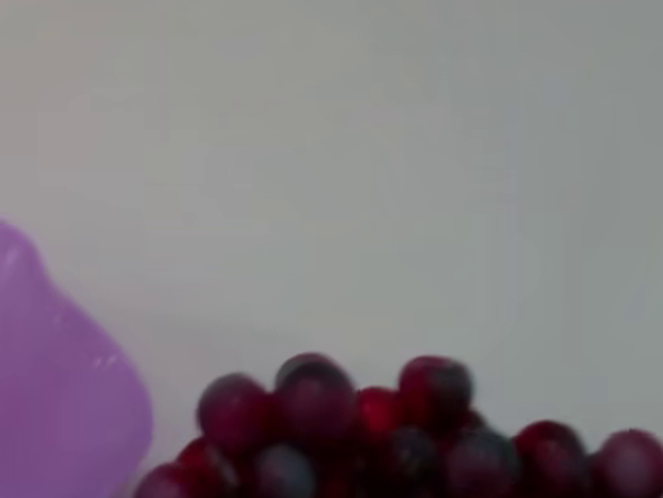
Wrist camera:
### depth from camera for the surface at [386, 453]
241mm

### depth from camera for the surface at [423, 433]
250mm

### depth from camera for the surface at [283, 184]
391mm

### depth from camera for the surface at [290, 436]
235mm

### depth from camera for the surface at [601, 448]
263mm

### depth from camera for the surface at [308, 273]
354mm

